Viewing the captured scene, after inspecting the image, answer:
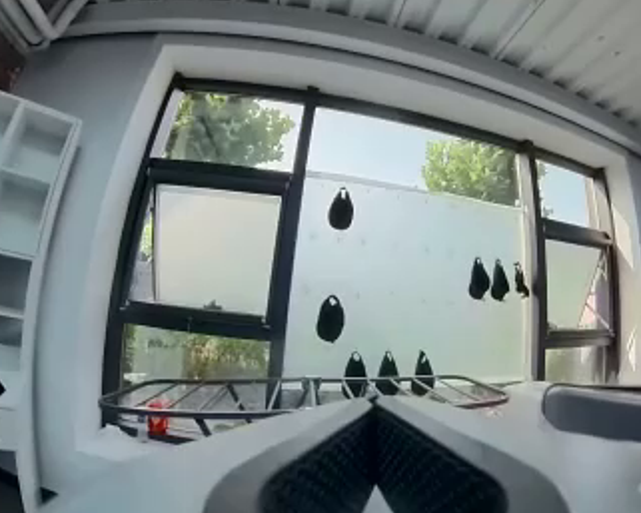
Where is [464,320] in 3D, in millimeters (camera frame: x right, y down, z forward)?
(892, 407, 1729)

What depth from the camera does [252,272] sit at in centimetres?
175.5

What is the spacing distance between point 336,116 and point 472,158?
39.76 inches

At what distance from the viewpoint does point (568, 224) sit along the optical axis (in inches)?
72.66

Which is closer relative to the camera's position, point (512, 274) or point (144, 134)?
point (144, 134)

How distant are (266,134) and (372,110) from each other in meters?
0.72

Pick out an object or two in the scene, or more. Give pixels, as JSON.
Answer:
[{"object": "rack", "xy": [292, 394]}]

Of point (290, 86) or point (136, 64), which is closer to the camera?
point (136, 64)

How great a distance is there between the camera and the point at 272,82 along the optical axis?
1.81 m

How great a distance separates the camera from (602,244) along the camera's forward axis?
1.85 m

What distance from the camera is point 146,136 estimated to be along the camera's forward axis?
162.7 centimetres

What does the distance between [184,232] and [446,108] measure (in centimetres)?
185.8

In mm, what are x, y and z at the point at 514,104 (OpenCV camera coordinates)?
(1275, -1036, 1641)

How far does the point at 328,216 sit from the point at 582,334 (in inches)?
81.09

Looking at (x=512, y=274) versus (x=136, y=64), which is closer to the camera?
(x=136, y=64)

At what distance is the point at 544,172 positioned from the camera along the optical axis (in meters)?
1.98

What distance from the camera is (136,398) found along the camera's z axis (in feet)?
5.08

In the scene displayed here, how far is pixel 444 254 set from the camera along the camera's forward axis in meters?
1.79
